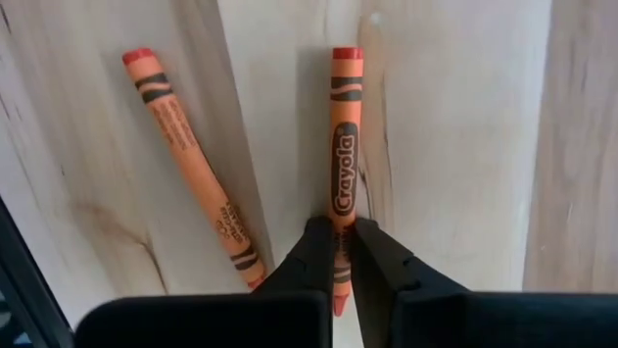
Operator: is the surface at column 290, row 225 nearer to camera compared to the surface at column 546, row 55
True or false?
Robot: False
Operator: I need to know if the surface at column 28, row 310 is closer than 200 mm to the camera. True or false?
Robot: True
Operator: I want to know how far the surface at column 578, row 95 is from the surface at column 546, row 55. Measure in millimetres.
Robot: 15
